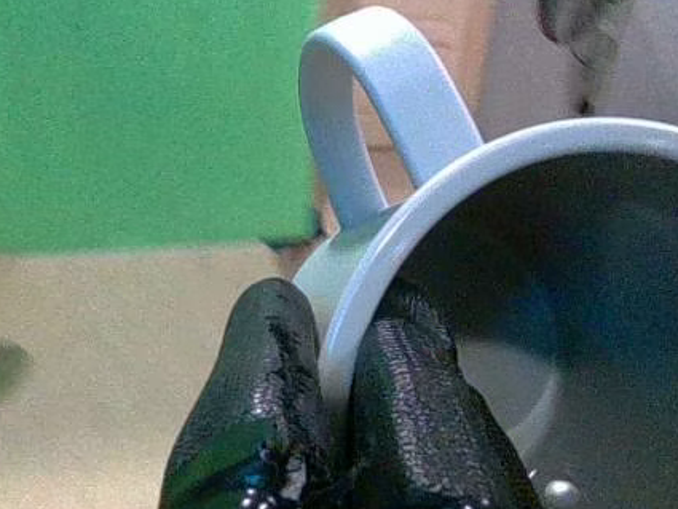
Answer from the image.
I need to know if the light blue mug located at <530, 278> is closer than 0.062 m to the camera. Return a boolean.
False
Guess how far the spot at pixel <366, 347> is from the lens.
Somewhere near 0.077 m.
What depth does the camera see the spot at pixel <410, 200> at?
It's about 0.082 m away.
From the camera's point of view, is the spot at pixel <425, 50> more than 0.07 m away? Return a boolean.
True
